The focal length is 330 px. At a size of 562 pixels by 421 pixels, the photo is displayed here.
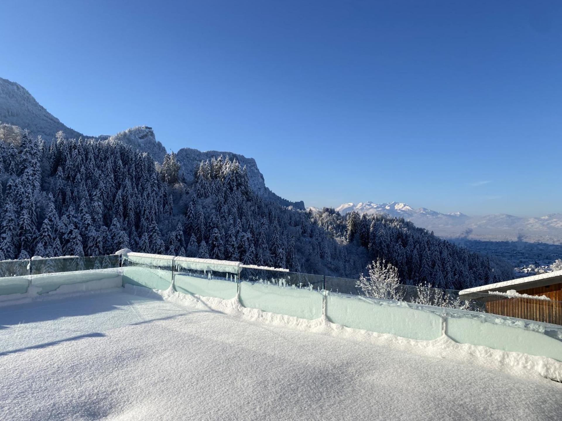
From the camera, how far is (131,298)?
34.8 ft

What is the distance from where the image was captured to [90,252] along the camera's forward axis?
44719 millimetres

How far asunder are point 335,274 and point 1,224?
199ft

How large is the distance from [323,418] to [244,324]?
435cm

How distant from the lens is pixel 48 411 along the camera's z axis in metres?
4.04

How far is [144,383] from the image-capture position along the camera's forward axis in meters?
4.80

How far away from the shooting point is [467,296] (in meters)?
6.51

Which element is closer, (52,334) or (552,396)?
(552,396)

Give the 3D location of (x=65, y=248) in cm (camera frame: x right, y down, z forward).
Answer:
(-2772, 491, 4200)

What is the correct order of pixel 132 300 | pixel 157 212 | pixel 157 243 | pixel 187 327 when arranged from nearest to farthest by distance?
pixel 187 327 < pixel 132 300 < pixel 157 243 < pixel 157 212

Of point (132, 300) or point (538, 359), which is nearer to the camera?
point (538, 359)

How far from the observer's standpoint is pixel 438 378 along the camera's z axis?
200 inches

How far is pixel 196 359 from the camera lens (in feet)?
18.7

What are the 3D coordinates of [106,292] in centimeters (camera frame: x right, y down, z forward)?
(-611, 288, 1148)

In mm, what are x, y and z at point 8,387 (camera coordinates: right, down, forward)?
(-3846, 2509, 4617)

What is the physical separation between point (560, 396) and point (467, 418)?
171cm

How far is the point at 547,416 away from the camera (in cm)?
407

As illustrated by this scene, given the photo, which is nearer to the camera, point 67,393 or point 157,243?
point 67,393

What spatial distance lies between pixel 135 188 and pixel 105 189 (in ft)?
22.1

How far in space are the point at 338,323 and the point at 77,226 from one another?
160 ft

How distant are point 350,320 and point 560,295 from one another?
7.21m

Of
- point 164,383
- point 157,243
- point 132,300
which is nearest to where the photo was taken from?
point 164,383

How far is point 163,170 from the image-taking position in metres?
77.9
